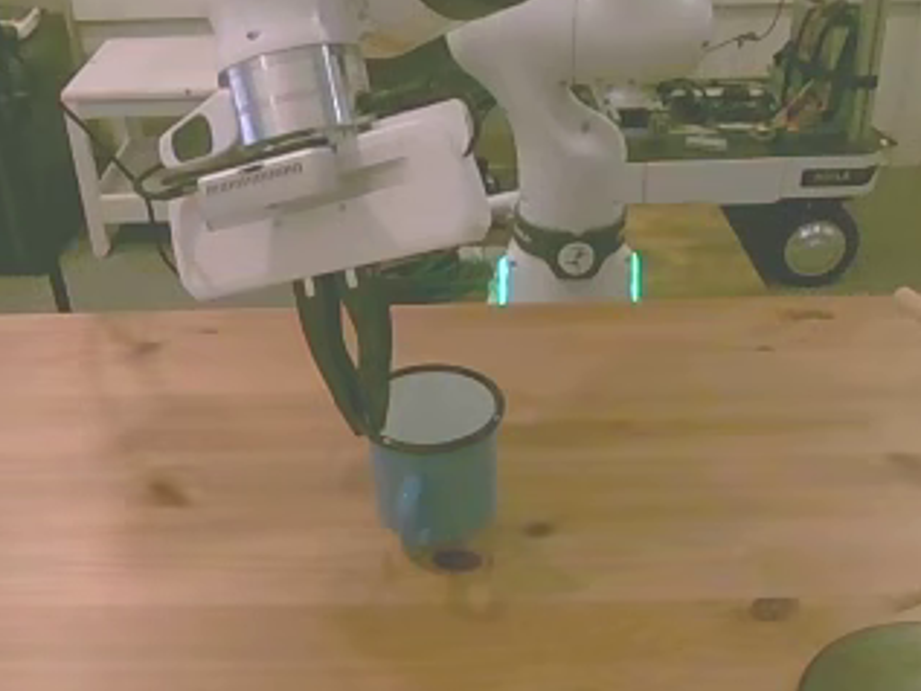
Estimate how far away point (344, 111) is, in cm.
64.9
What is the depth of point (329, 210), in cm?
66.7
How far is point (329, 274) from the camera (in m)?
0.693
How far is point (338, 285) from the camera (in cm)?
68.1
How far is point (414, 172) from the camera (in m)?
0.642
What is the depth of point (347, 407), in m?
0.693
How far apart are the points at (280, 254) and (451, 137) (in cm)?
12.7
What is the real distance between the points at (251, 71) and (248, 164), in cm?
5.9
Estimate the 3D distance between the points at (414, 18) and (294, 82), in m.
0.090
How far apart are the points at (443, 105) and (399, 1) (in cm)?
7.4
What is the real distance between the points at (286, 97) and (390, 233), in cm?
9.6
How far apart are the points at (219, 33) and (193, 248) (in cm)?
13.0
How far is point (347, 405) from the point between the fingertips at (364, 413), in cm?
1.4
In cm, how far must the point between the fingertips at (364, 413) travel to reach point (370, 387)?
2.4
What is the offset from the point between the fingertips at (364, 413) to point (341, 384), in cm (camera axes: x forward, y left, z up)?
-0.9, 1.4, 1.8
